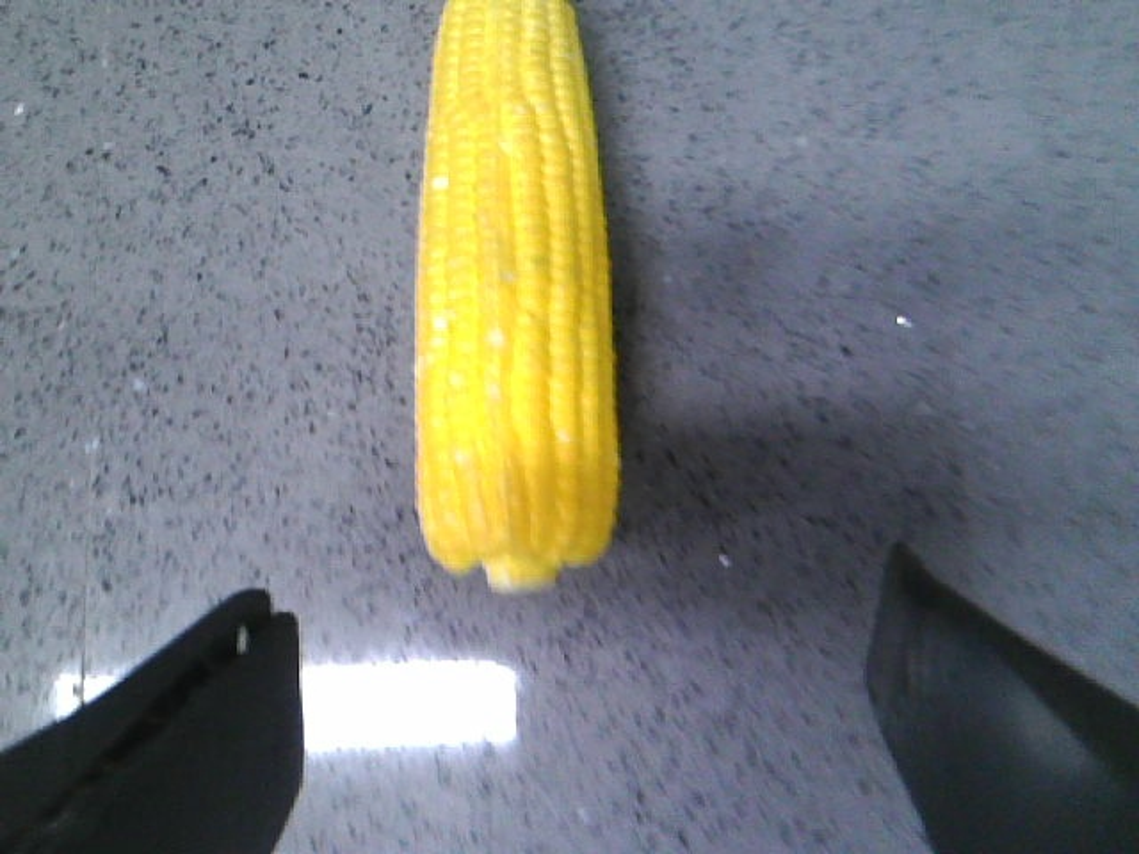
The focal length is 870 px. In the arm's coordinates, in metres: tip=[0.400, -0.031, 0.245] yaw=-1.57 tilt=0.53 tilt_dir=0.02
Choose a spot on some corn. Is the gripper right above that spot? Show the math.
Corn: at (515, 303)
Spot straight below the gripper: (589, 601)
Gap right in the picture ≈ -0.016 m
Gap up in the picture ≈ 0.071 m
Picture right, in the arm's axes = (cos(yaw), sin(yaw)) = (cos(-1.57), sin(-1.57)) = (0.001, -1.000)
Picture up, in the arm's axes = (-sin(yaw), cos(yaw)) = (1.000, 0.001)
Move = gap right · picture right + gap up · picture up = -0.016 · (0.001, -1.000) + 0.071 · (1.000, 0.001) = (0.071, 0.016) m
Goal = tip + move = (0.400, -0.031) + (0.071, 0.016) = (0.471, -0.015) m
Length of the move = √(0.071² + 0.016²) = 0.073 m
Lined up (within 0.02 m)? 0.073 ≥ 0.02, so no
